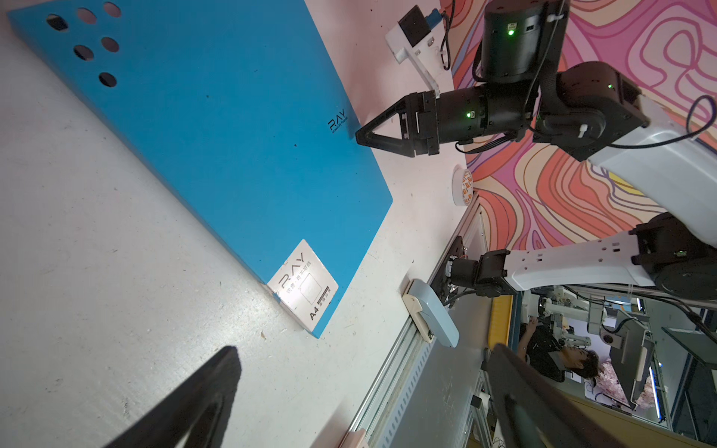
[request] Need depth of the surface at (241,412) from the camera. Give it in millimetres.
[reply] 243 mm
[request] What distance separates the surface at (229,360) from the camera? Give it in millimetres.
[reply] 88 mm
[request] From the surface at (536,255), how far is the surface at (214,34)? Give it in millimetres.
[reply] 548 mm
[request] How far does the surface at (108,100) lie from the point of view of this shot? Give it in millimetres.
[reply] 165 mm
[request] How far does the surface at (108,100) sit from the surface at (99,61)? Give it in millimetres.
[reply] 22 mm
[request] Can you tell how far the surface at (497,383) is from the camera? Give it in millimetres.
[reply] 89 mm
[request] Which is closer to the camera if you compare the surface at (99,61) and the surface at (536,255)?
[reply] the surface at (99,61)
